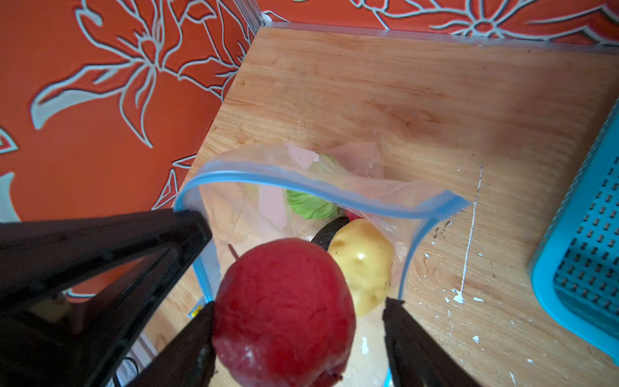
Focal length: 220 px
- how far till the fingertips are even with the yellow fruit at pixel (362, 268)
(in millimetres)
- 89 mm.
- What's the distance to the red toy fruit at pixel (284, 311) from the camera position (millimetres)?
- 77 mm.
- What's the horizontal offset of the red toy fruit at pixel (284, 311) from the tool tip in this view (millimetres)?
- Left: 5 mm.
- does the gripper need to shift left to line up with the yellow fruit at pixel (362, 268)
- No.
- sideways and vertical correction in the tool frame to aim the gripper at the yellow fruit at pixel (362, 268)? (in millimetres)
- Right: 59 mm, down: 69 mm.
